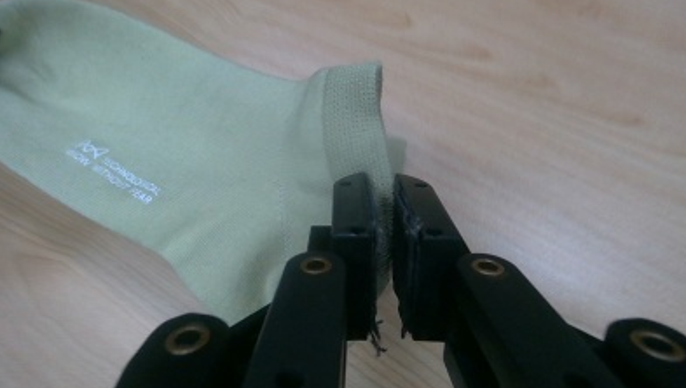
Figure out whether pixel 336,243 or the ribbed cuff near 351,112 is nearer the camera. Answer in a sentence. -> In the comparison between the ribbed cuff near 351,112 and pixel 336,243, the closer to the camera is pixel 336,243.
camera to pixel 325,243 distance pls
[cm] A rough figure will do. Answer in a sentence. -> Measured from the camera, pixel 325,243 is 8cm away.
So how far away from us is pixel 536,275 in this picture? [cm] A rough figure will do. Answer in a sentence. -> In this image, the depth of pixel 536,275 is roughly 17cm.
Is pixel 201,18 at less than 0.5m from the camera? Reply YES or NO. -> YES
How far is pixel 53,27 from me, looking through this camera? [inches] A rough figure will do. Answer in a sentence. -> Measured from the camera, pixel 53,27 is 6in away.
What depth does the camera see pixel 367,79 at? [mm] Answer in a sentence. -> Relative to the camera, pixel 367,79 sits at a depth of 103mm.
